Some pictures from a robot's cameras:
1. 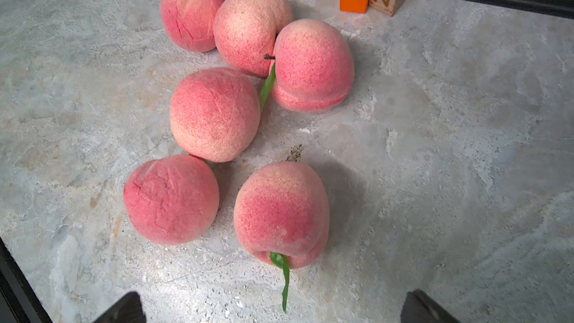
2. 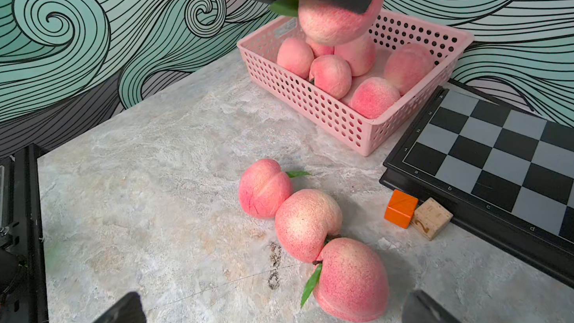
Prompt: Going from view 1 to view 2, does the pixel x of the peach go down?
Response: No

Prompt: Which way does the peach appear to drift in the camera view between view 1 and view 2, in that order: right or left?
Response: Right

